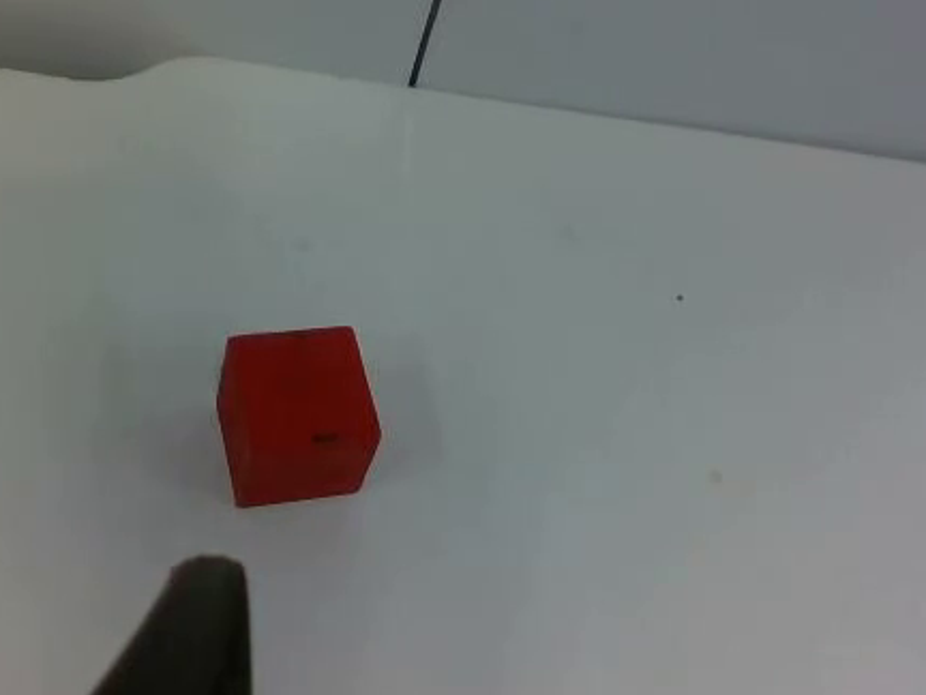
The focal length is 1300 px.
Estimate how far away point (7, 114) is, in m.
0.613
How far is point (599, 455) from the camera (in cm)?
54.7
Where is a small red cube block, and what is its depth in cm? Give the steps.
Pixel: (299, 419)
Edges: (287, 334), (308, 498)
Span in the image = √((308 - 287)² + (498 - 334)²) = 165 px
Real span ≈ 6.5 cm
Depth = focal length · real span / span in the image = 1300 · 6.5 / 165 = 51.2 cm
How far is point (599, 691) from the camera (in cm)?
48.4
